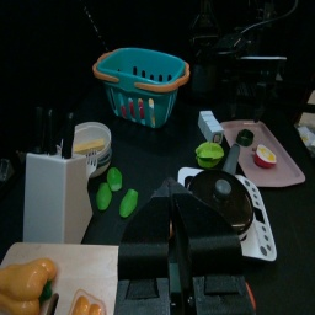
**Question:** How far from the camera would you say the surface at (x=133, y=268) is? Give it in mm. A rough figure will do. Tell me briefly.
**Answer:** I'd estimate 71mm.

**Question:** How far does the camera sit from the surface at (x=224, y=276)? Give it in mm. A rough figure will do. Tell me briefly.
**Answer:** Close to 70mm.

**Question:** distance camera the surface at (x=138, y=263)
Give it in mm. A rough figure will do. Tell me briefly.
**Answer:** Roughly 71mm from the viewpoint.

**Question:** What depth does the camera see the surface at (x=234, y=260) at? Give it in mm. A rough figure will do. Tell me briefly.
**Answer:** The camera is 70mm from the surface at (x=234, y=260).

